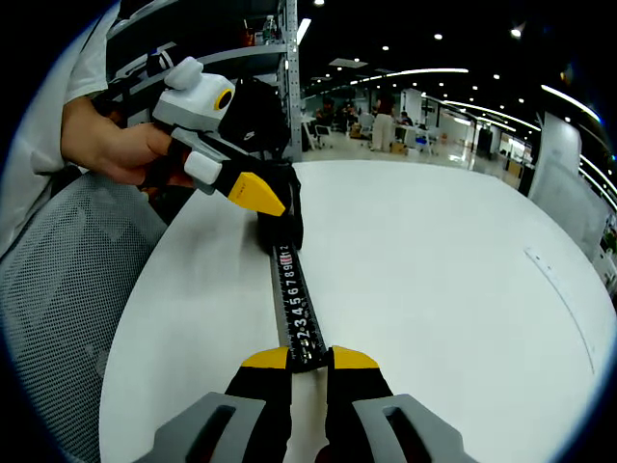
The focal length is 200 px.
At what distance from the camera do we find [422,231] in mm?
256

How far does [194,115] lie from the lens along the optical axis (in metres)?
0.136

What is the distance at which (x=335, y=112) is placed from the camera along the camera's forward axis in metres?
4.660

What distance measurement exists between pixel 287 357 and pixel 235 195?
0.139 metres

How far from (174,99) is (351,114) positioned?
578.1 cm

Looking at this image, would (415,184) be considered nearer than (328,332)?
No

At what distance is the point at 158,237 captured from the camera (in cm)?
27.8

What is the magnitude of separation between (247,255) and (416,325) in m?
0.191

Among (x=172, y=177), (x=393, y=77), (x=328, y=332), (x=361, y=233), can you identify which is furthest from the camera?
(x=393, y=77)

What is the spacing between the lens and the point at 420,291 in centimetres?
17.4

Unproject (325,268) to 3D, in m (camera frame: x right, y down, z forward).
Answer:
(0.013, 0.025, 0.208)

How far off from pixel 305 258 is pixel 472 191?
1.615 feet

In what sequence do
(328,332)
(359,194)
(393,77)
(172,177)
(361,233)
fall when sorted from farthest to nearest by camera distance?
(393,77), (359,194), (361,233), (172,177), (328,332)

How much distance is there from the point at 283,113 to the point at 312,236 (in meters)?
0.970

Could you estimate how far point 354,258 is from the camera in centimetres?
21.8

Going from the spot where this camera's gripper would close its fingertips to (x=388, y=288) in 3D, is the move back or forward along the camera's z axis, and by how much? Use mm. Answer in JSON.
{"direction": "forward", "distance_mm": 56}

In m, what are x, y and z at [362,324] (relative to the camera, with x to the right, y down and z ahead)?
(0.040, 0.065, 0.153)

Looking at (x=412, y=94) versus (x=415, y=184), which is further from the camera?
(x=412, y=94)

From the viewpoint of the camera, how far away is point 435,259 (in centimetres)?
20.9

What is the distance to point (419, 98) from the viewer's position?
4013 millimetres

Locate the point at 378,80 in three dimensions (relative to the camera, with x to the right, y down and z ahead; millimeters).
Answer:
(1850, -4587, 4144)

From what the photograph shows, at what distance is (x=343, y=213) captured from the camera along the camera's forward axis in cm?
30.1

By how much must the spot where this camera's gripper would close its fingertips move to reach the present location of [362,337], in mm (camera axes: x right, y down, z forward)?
(35, 10, 18)

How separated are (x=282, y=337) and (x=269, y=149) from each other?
1072 mm

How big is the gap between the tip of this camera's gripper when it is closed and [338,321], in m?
0.035

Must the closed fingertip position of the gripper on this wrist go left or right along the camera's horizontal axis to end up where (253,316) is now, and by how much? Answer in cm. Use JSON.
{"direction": "left", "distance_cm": 5.4}
